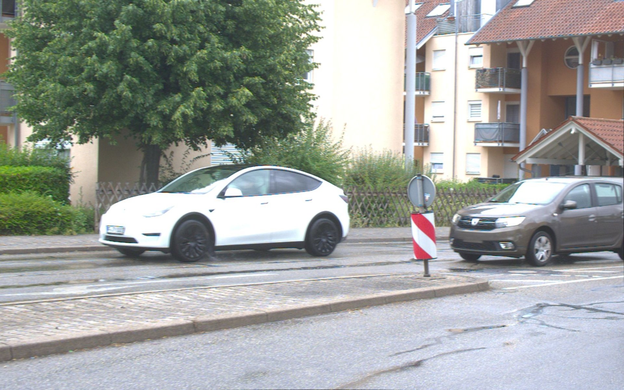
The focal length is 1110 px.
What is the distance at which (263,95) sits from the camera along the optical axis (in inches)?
947

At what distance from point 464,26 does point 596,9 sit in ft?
24.7

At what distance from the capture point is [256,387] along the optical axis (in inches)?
303

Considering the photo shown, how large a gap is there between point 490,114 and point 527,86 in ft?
7.79

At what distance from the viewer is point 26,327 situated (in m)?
9.48

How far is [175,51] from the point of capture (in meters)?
23.1

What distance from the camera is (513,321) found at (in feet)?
37.9

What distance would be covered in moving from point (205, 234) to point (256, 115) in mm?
5833

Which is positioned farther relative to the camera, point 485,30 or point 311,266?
point 485,30

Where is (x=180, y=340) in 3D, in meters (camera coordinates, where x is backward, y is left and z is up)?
(-9.49, 1.10, -1.26)

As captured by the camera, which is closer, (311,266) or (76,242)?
(311,266)

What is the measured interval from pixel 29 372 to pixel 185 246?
32.4 ft

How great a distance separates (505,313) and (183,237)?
719cm

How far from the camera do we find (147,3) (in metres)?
23.2

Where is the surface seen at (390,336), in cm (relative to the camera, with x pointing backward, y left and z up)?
(-1020, -74, -132)

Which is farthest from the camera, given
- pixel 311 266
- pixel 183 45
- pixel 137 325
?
pixel 183 45

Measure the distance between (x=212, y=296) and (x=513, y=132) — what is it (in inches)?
1802

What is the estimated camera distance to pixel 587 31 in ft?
172

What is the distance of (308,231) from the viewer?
63.8ft

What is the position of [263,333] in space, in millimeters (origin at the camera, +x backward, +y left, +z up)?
(-10232, 426, -1304)

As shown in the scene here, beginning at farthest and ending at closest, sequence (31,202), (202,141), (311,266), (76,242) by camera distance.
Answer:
1. (202,141)
2. (31,202)
3. (76,242)
4. (311,266)

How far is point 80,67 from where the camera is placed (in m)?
23.0

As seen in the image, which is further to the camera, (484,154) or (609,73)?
(484,154)
